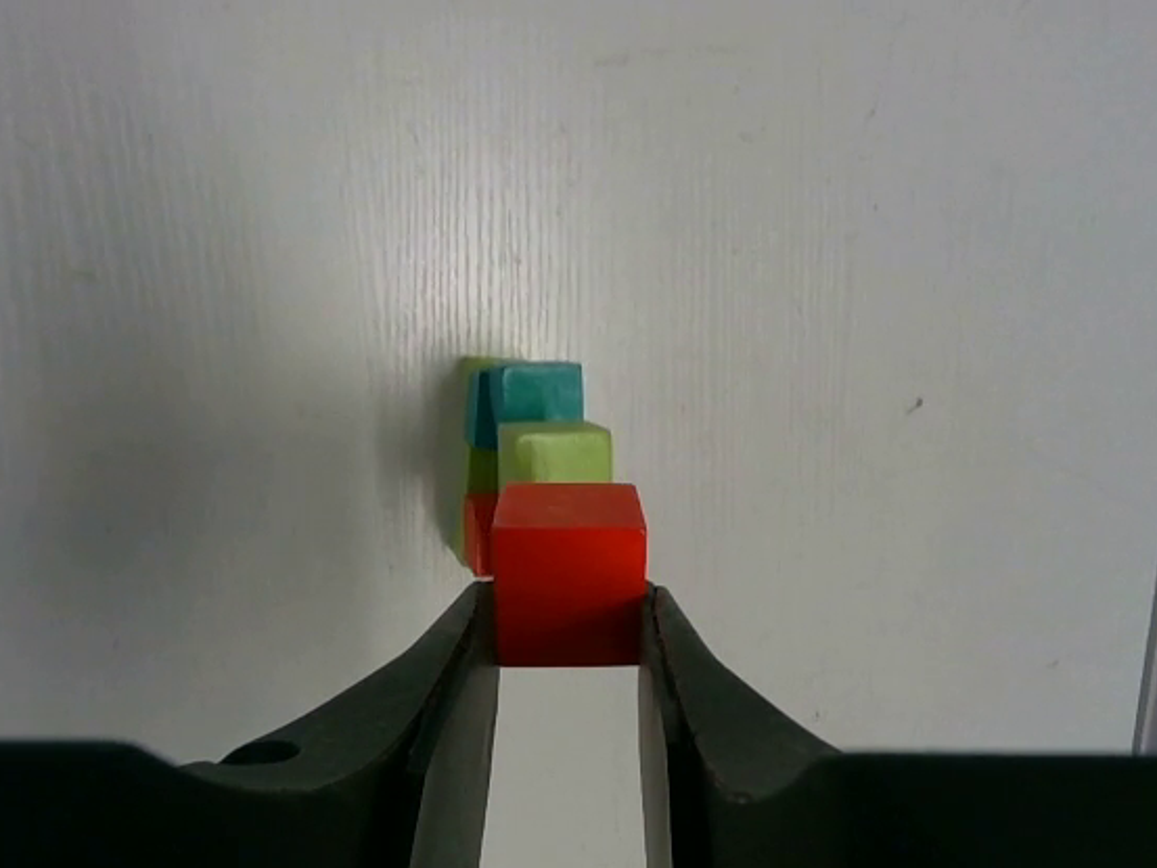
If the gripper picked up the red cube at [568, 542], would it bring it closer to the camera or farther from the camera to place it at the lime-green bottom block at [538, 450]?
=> farther
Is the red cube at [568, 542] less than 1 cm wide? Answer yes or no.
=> no
